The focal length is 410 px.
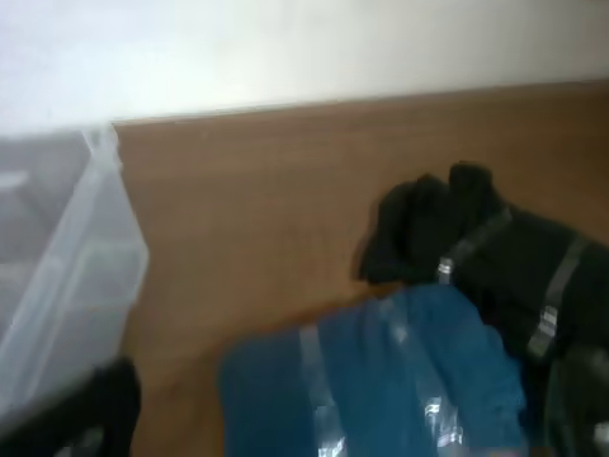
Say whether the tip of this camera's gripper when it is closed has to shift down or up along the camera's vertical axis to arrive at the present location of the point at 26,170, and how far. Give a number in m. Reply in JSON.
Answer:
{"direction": "up", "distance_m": 0.086}

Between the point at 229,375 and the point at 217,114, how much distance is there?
45.0cm

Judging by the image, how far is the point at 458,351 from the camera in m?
0.26

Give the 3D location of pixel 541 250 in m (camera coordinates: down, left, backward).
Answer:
(0.018, -0.196, -0.326)

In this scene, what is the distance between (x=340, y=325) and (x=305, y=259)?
0.14 meters

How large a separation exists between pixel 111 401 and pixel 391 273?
304 millimetres

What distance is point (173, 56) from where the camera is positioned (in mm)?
575

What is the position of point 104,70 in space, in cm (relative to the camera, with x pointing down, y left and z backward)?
(-21.7, 27.3, -58.2)

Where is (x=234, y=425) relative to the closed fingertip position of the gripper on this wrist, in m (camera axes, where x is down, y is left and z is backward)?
(0.083, 0.048, -0.154)

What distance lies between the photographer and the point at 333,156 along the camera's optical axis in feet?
1.75

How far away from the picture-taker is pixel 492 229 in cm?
34.9

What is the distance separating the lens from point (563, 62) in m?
0.61

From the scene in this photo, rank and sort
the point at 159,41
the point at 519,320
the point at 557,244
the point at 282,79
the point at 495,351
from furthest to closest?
the point at 282,79, the point at 159,41, the point at 557,244, the point at 519,320, the point at 495,351

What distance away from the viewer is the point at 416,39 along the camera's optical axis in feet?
1.89

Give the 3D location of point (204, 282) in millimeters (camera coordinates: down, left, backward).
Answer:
(53, 96, -410)

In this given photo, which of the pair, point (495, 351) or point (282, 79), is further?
point (282, 79)

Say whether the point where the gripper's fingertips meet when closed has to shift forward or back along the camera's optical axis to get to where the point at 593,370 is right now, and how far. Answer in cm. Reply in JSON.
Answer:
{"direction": "back", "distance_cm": 2.1}

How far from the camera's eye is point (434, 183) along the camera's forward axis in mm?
394

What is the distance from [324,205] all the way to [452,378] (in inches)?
10.22

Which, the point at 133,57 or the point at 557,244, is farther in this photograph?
the point at 133,57

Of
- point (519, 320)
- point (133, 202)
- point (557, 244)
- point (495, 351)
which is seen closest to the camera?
point (495, 351)

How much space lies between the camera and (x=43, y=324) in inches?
9.40

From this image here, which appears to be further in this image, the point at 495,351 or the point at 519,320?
the point at 519,320

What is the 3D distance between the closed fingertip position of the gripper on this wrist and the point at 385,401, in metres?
0.17

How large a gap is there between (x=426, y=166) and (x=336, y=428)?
0.36 m

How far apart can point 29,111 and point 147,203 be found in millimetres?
277

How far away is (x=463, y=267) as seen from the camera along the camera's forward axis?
328 mm
